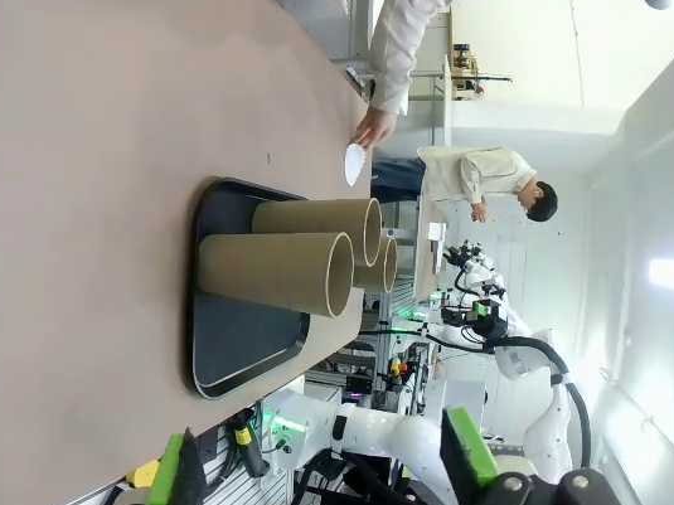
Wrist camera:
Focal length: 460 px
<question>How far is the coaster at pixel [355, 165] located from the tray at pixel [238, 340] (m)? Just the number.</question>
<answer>0.573</answer>
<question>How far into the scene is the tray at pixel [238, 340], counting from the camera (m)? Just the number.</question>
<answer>0.586</answer>
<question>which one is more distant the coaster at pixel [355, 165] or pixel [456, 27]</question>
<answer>pixel [456, 27]</answer>
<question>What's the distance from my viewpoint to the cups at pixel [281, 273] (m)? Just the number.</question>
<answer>0.435</answer>
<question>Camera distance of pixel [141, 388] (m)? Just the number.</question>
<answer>0.411</answer>
